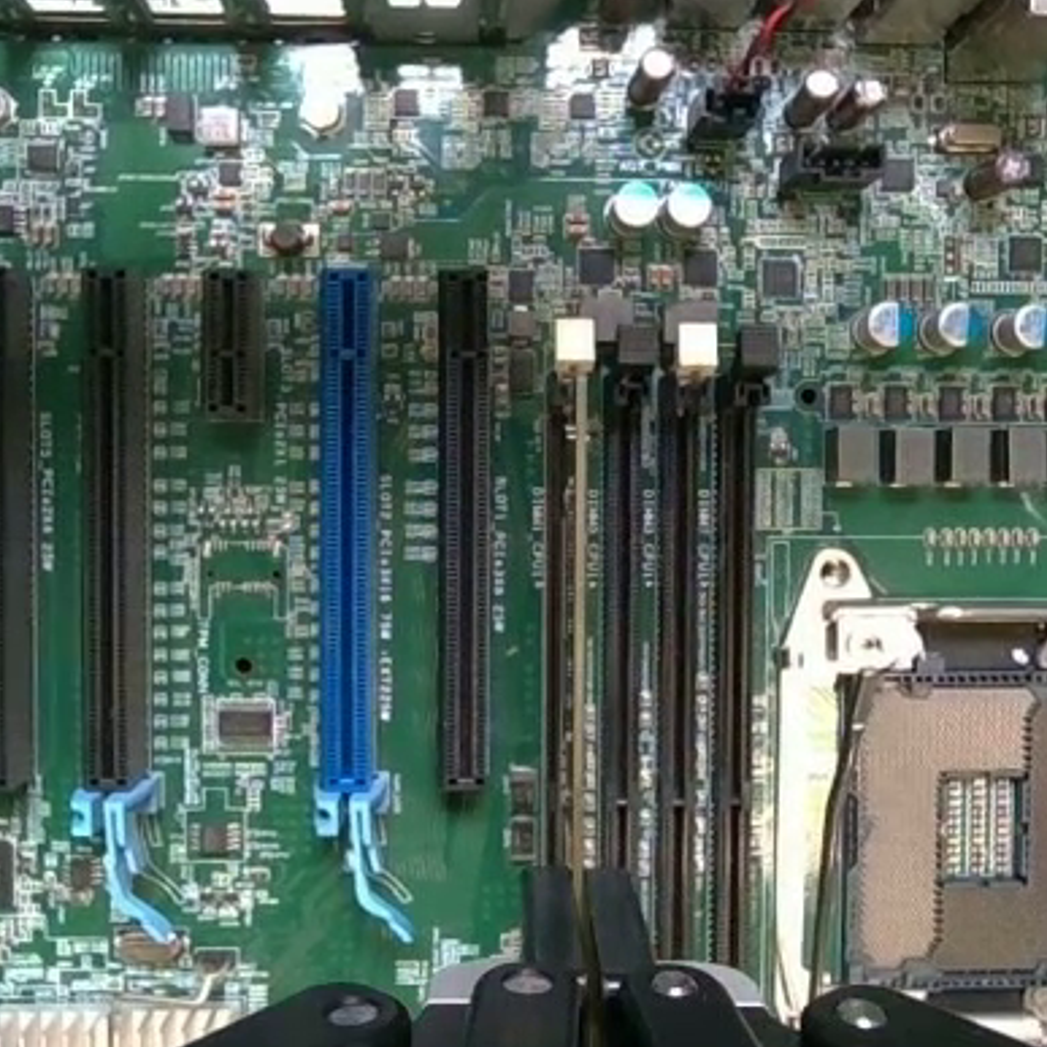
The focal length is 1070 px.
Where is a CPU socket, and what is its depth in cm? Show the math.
Pixel: (983, 812)
Endpoints: (975, 986), (979, 675)
Apparent size = sqrt((979 - 975)^2 + (986 - 675)^2) = 311 px
True size ≈ 5.8 cm
Distance from the camera = focal length * true size / apparent size = 1070 * 5.8 / 311 = 20.0 cm
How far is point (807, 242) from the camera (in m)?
0.195
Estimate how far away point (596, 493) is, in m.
0.193
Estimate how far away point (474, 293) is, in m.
0.185
